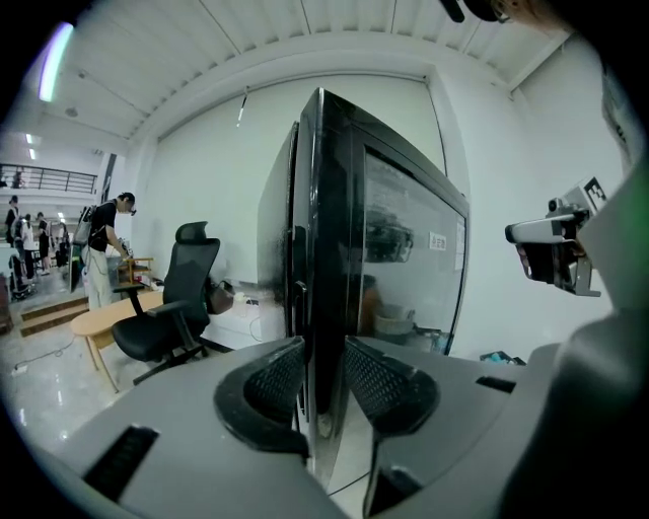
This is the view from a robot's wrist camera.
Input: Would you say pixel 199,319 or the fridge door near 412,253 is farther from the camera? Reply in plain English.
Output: Of pixel 199,319 and the fridge door near 412,253, the more distant from the viewpoint is pixel 199,319.
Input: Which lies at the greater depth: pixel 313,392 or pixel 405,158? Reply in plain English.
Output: Between pixel 313,392 and pixel 405,158, the greater distance from the camera belongs to pixel 405,158.
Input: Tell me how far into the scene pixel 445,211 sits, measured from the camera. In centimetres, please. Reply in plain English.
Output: The camera sees pixel 445,211 at a depth of 15.7 cm.
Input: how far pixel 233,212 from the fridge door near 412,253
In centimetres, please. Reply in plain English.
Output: The vector from pixel 233,212 to the fridge door near 412,253 has a length of 133.5 cm.
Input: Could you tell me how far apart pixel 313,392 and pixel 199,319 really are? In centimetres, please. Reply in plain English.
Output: The actual distance between pixel 313,392 and pixel 199,319 is close to 114.7 cm.
